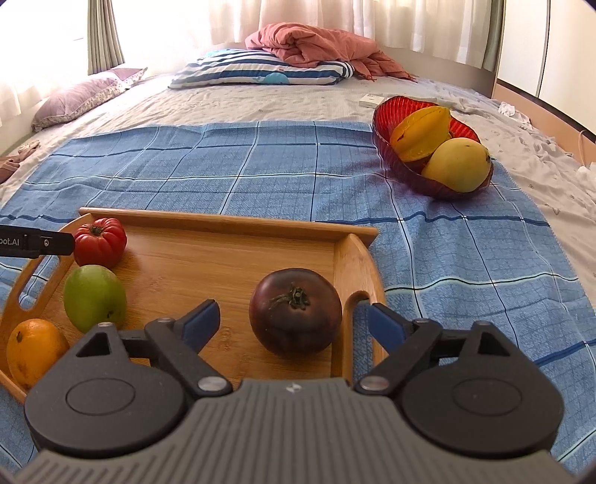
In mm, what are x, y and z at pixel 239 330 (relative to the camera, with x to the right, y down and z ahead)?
(-43, 72, 206)

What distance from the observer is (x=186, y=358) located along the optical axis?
0.066m

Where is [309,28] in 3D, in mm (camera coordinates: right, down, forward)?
(58, -801, 846)

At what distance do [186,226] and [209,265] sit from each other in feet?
0.202

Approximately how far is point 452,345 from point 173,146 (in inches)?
20.28

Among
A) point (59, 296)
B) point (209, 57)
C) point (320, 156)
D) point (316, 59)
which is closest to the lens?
point (59, 296)

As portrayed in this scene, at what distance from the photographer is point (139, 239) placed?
27.6 cm

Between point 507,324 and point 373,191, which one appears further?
point 373,191

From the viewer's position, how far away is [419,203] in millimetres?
335

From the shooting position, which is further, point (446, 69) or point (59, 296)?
point (446, 69)

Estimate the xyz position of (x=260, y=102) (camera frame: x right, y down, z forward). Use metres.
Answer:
(-0.095, -0.370, 0.700)

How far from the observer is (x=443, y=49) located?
1.124 m

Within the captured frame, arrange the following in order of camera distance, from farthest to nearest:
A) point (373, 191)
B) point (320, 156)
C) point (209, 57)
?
1. point (209, 57)
2. point (320, 156)
3. point (373, 191)

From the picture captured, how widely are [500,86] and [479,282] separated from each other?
145.5 centimetres

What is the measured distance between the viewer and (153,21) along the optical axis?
1.061 meters

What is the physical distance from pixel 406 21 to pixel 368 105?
0.958 metres

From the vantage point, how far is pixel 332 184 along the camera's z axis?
370mm

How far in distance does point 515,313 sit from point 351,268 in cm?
18.3

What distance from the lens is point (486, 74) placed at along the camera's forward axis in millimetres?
1152

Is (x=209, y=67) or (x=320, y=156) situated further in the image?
(x=209, y=67)

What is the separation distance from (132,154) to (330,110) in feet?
1.557

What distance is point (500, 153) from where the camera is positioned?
0.503 m

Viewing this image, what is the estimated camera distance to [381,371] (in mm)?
61
